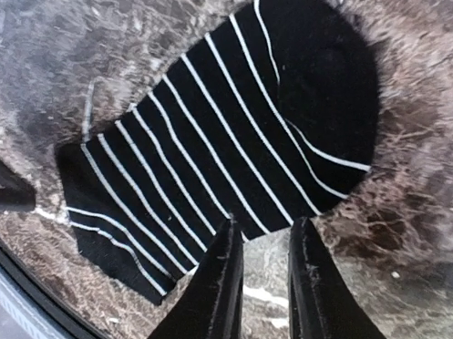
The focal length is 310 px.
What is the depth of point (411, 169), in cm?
11.1
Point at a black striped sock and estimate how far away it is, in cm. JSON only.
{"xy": [255, 129], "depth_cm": 12.4}
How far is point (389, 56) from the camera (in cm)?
11.1
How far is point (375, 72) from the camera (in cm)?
11.2
